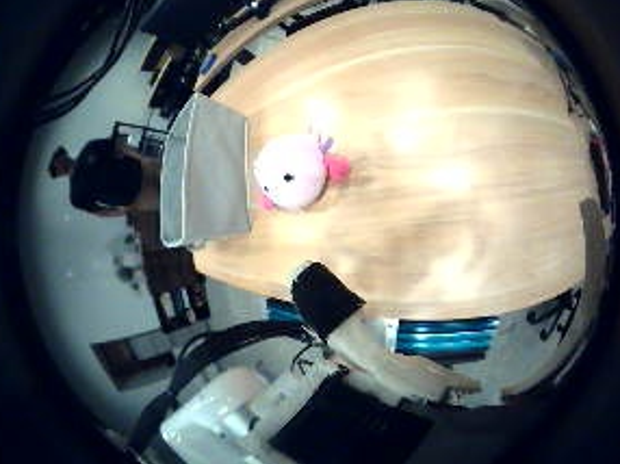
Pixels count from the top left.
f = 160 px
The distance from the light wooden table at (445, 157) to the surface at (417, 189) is 7 cm.
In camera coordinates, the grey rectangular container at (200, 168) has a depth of 27 cm.
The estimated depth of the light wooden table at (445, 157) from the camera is 17 cm.
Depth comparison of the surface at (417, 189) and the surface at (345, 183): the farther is the surface at (345, 183).
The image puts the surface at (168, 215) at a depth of 37 cm.
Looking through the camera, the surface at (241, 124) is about 36 cm away.
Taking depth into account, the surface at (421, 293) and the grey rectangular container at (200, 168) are 45 cm apart.
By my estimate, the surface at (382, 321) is 28 cm from the camera.
